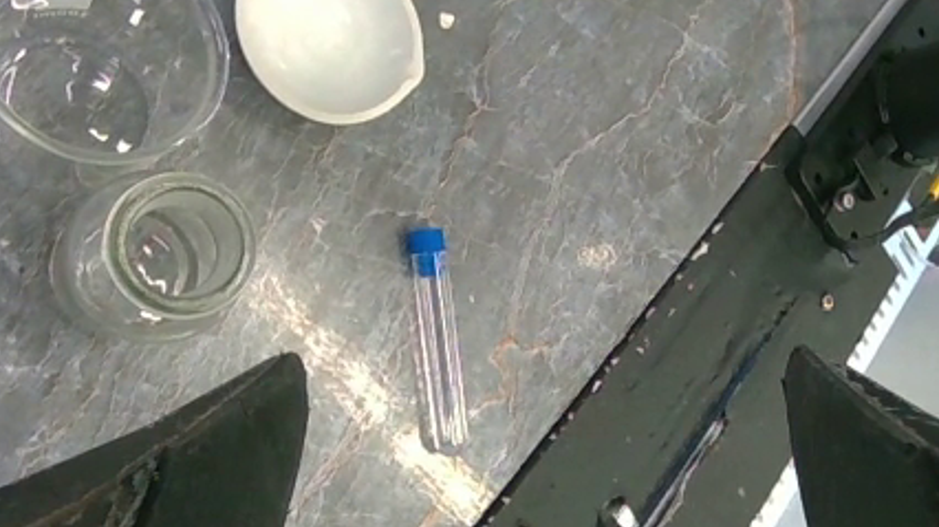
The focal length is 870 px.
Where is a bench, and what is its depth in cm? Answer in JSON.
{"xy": [609, 131], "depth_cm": 38.3}
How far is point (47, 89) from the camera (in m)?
0.259
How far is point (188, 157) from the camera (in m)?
0.282
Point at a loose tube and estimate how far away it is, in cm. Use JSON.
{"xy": [435, 353], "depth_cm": 32.6}
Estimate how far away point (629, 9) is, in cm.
39.4
